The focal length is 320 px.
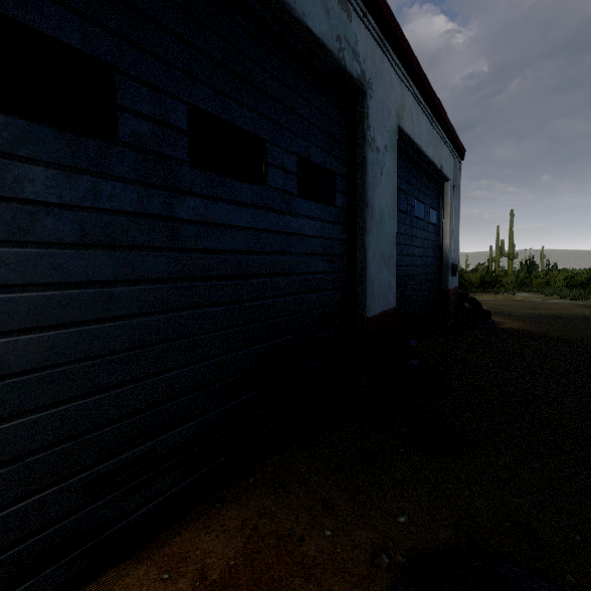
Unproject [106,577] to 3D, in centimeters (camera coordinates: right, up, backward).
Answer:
(-89, -132, -152)

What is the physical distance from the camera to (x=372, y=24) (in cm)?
331

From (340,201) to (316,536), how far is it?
2.75m

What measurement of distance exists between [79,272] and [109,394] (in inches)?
22.9

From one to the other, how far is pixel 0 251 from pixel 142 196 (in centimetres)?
63

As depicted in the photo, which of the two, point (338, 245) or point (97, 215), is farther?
point (338, 245)

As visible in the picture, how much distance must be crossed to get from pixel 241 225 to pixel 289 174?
730mm

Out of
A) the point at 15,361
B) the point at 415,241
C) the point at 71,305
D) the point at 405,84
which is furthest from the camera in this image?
the point at 415,241

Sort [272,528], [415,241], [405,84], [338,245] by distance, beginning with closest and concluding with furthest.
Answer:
[272,528] → [338,245] → [405,84] → [415,241]

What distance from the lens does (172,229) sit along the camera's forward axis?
1725mm

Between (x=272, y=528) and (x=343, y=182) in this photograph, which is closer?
(x=272, y=528)

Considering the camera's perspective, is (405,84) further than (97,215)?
Yes

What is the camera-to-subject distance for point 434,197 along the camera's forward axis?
6679 millimetres

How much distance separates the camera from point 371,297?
12.0 feet

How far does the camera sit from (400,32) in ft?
12.6

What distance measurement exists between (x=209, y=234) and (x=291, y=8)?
1757mm

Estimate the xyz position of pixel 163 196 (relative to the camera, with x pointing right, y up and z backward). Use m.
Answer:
(-0.70, 0.53, -1.67)

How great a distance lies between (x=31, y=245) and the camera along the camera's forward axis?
4.01ft

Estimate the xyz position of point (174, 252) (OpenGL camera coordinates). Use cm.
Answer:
(-67, 24, -174)

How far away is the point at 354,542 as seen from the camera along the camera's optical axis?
172 cm

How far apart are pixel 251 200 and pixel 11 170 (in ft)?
4.33

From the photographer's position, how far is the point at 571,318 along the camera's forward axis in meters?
9.96

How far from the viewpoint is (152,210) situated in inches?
63.9
